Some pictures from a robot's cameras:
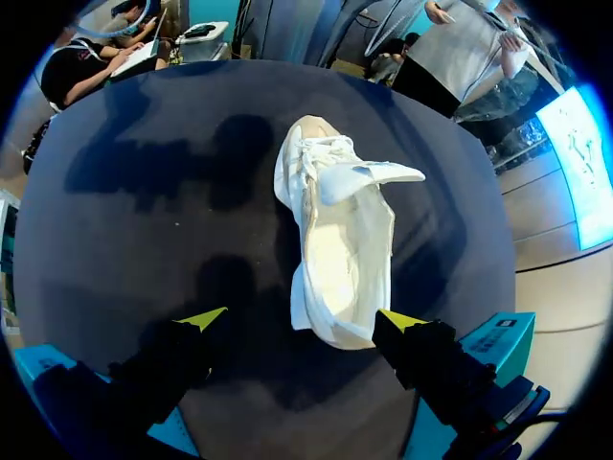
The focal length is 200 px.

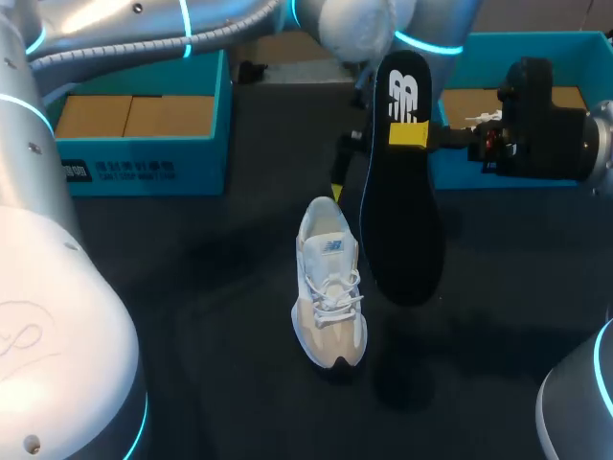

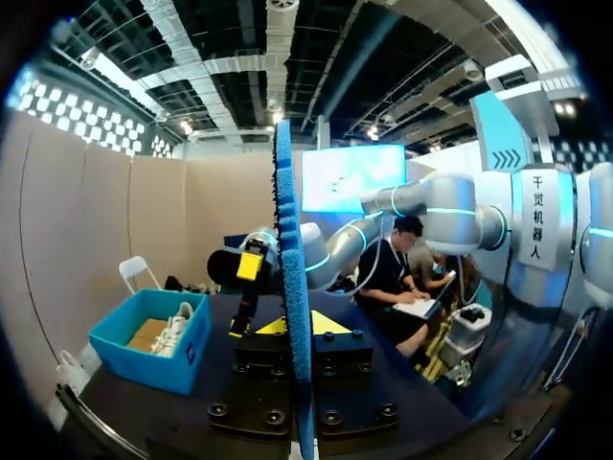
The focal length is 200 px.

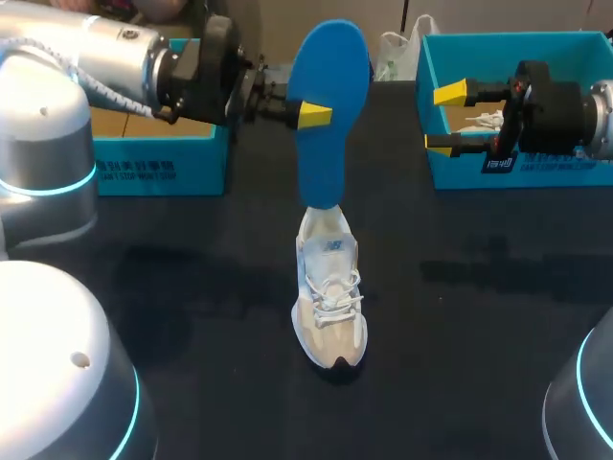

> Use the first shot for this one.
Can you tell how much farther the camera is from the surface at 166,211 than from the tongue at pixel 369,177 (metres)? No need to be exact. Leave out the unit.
0.11
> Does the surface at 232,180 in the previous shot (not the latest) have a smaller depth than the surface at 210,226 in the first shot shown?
no
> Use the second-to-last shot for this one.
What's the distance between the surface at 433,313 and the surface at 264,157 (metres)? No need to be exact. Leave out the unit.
2.29
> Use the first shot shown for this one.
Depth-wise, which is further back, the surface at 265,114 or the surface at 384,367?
surface at 265,114
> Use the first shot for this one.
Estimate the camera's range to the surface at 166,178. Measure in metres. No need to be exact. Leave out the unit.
0.23
